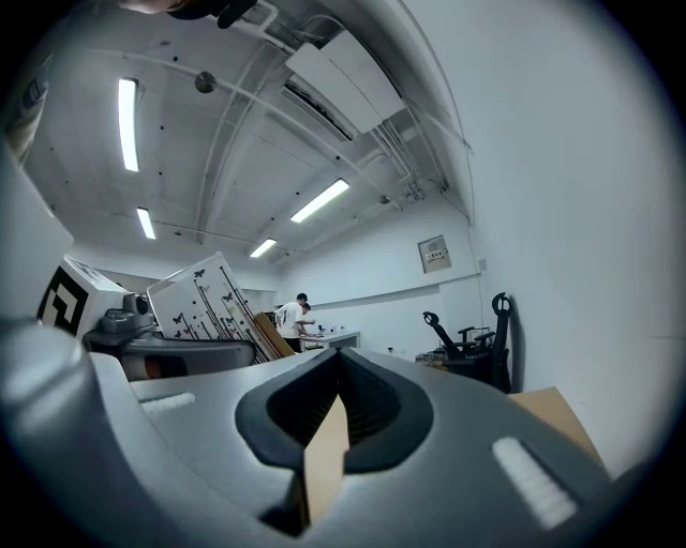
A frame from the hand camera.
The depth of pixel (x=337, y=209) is 3.35 m.
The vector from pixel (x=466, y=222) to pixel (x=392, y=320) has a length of 2.19 m.
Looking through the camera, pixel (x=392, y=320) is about 2.98 m away.
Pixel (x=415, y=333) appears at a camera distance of 2.64 m.
